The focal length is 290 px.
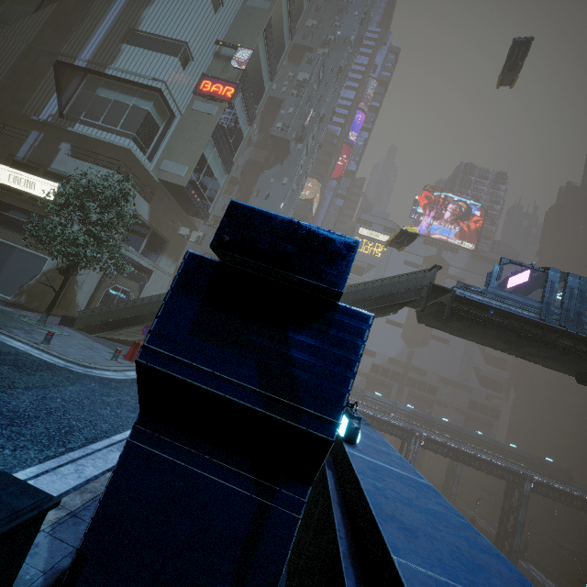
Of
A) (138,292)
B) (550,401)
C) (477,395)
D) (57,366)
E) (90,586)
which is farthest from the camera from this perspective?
(477,395)

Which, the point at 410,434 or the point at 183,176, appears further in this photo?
the point at 410,434

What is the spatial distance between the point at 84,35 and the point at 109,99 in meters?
6.08

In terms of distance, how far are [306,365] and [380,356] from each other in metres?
81.3

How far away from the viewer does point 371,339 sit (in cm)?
7975

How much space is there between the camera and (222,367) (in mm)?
2383

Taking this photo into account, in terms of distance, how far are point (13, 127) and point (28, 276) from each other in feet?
46.9

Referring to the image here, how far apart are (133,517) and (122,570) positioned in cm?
40

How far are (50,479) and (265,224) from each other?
16.8 ft

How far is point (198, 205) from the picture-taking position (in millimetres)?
25953

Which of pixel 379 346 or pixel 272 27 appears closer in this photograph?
pixel 272 27

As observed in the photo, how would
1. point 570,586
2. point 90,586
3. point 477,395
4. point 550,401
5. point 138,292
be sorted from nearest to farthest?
point 90,586
point 138,292
point 570,586
point 550,401
point 477,395

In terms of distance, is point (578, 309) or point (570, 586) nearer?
point (578, 309)

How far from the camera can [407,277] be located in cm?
1664

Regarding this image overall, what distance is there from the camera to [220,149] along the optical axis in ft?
86.2

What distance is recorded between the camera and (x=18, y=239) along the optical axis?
19047 mm

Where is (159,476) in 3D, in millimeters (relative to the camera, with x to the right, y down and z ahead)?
(-1217, 1657, 2658)

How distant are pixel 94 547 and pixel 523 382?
9816cm

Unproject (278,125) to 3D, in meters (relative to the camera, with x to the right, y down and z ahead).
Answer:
(-2.10, -23.39, 40.78)

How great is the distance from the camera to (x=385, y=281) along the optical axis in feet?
54.5

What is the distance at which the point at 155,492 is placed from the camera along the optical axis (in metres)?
2.63

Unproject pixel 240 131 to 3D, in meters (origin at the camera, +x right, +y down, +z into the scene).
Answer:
(-5.25, -16.12, 29.23)

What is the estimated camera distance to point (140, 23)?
22766mm
